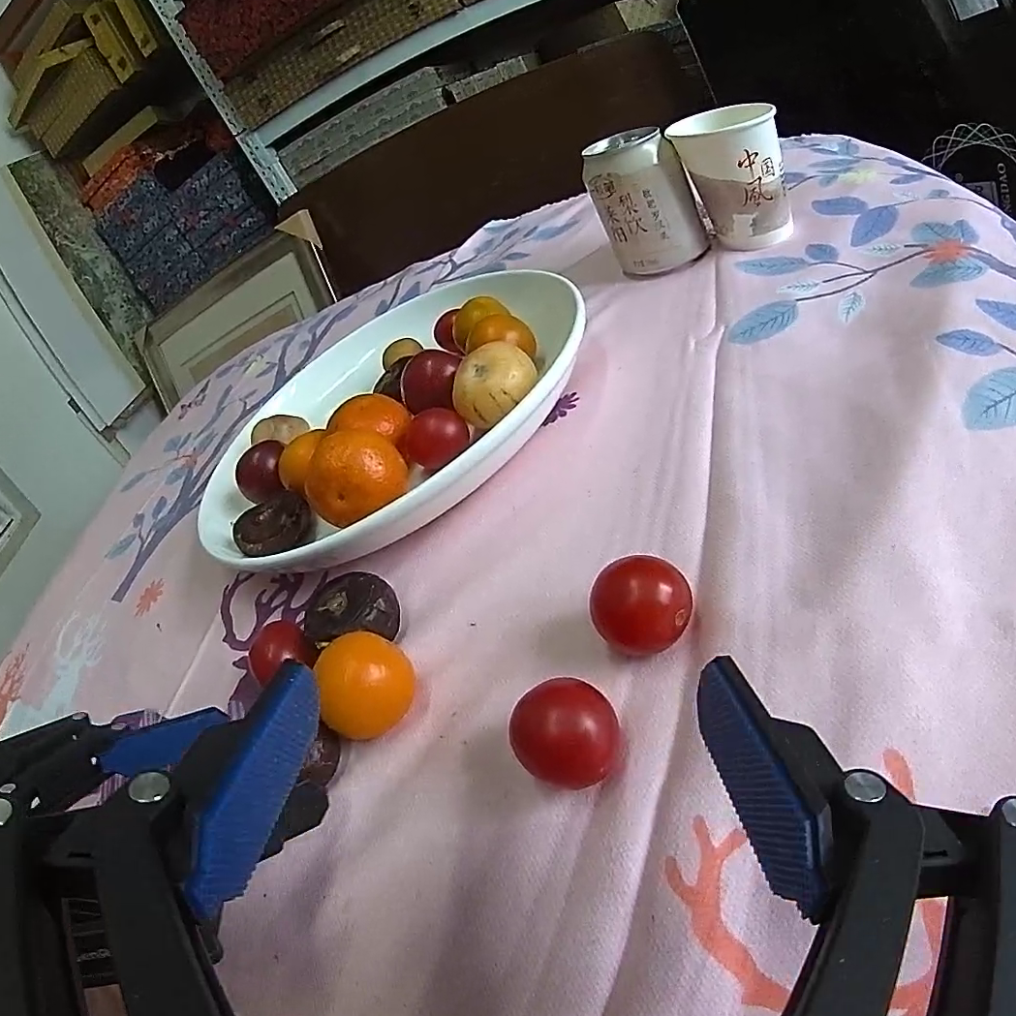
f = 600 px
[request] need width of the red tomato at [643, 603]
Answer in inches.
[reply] 1.2 inches
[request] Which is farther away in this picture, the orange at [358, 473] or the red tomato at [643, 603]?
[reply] The orange
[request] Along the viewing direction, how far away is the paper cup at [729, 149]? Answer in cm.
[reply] 27.8 centimetres
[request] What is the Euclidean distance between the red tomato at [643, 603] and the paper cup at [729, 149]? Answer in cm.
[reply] 27.2 centimetres
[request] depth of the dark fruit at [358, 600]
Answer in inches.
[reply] 8.9 inches
